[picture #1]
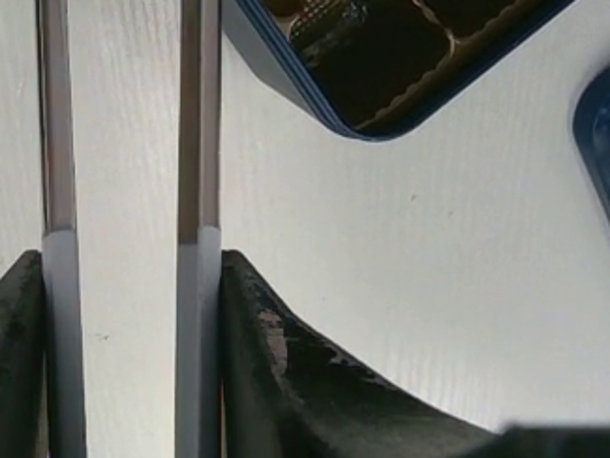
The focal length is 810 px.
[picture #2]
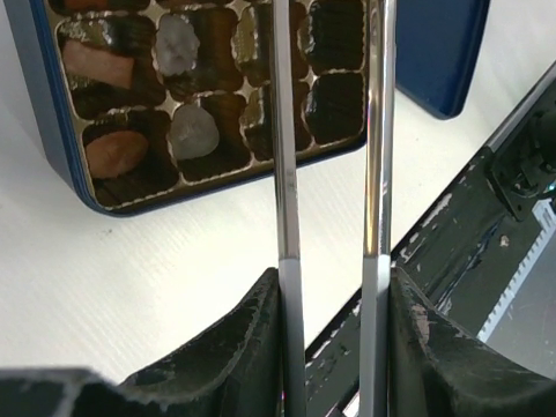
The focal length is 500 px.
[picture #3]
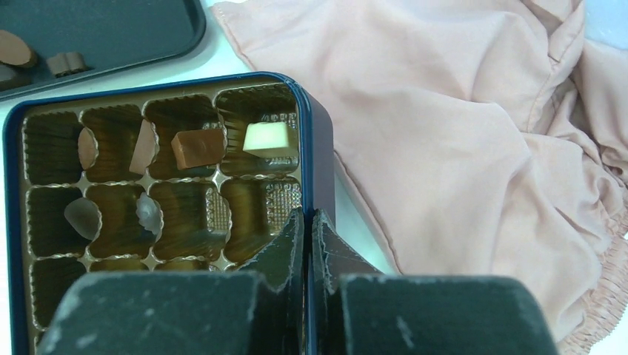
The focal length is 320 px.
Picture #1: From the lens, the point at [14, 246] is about 27 cm away.
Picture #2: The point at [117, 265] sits 29 cm from the camera.
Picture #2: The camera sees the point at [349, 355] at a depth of 36 cm.
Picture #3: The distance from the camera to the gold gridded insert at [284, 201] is 20 cm.
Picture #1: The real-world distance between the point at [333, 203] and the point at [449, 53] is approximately 9 cm.
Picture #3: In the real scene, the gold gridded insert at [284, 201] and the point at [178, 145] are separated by 7 cm, point to point.
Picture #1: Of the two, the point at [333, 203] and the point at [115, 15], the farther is the point at [333, 203].
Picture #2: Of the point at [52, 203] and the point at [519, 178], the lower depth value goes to the point at [52, 203].
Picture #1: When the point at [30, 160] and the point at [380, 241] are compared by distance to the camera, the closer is the point at [30, 160].
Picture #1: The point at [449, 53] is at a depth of 25 cm.
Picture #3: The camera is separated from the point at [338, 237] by 10 cm.
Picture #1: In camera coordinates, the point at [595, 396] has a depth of 44 cm.
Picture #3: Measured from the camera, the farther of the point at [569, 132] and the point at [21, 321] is the point at [569, 132].
